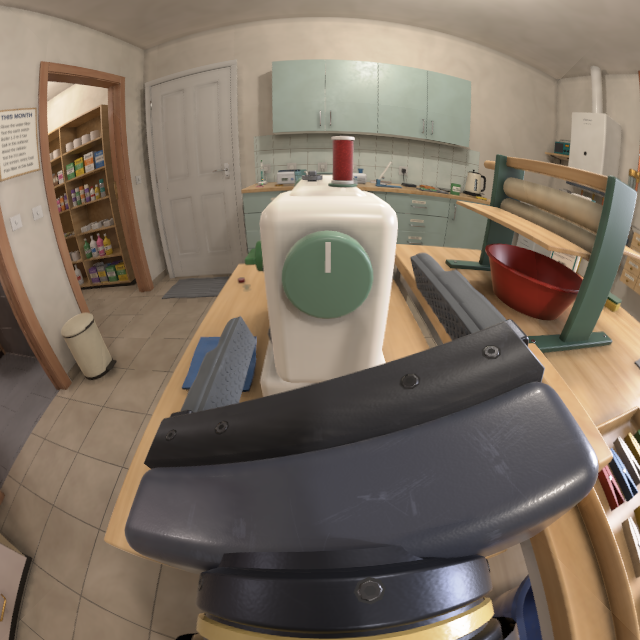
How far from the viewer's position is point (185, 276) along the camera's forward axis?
104.15 inches

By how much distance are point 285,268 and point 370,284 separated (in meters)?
0.070

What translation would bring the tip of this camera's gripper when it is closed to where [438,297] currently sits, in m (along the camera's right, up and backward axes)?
(0.044, -0.001, 0.049)

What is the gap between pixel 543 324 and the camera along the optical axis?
0.416 m

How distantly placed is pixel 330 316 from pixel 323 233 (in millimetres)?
72

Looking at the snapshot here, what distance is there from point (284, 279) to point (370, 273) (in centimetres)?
7.0

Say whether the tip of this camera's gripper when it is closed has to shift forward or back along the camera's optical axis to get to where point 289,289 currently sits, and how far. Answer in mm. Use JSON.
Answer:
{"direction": "forward", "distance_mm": 71}

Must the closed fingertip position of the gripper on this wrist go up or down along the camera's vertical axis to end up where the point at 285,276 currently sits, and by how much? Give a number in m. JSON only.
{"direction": "up", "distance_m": 0.024}

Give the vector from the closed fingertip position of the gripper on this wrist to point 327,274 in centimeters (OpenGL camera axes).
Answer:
(0.2, 2.6, -6.4)

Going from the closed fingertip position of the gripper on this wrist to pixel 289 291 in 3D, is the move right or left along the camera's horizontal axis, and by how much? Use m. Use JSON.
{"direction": "left", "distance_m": 0.029}

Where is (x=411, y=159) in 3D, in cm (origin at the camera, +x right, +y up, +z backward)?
(82.5, 144.8, -213.0)

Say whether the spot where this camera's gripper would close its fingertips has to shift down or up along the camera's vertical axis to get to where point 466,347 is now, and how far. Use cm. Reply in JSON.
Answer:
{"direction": "down", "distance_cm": 1.7}

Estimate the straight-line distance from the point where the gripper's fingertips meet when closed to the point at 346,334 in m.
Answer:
0.127

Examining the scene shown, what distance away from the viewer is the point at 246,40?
1480 mm

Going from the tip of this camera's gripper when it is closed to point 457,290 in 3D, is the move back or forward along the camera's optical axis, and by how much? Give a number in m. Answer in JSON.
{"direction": "back", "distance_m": 0.056}

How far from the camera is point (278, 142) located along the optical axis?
2.059 meters

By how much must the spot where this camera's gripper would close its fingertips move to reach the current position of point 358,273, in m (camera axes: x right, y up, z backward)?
(0.027, 0.027, -0.064)

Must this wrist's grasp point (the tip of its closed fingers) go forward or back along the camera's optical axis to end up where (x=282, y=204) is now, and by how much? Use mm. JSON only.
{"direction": "forward", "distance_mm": 63}

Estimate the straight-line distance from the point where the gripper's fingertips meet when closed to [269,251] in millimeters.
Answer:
103

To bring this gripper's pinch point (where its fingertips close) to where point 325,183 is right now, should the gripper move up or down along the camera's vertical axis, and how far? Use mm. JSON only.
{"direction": "up", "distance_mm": 157}
